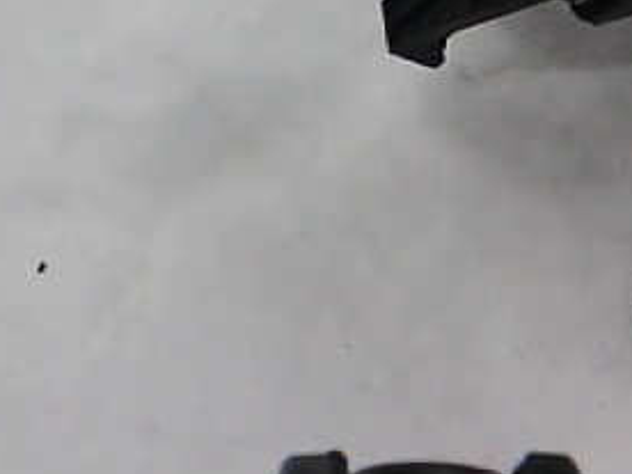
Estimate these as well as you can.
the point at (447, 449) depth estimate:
0.323 meters
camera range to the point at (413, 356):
0.336 meters
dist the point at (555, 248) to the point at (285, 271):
0.086 meters
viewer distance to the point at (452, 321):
0.335 meters
